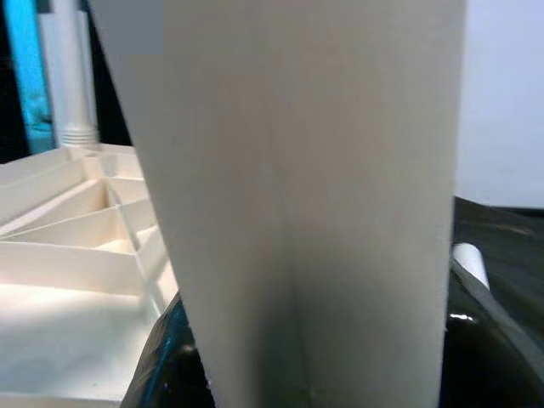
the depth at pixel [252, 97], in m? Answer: Maybe 0.042 m.
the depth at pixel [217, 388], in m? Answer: Maybe 0.059 m.
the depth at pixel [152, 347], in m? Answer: Maybe 0.062 m.
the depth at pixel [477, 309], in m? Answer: Maybe 0.061 m.
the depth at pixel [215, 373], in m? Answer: Maybe 0.058 m.
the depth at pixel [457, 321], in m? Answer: Maybe 0.060 m.
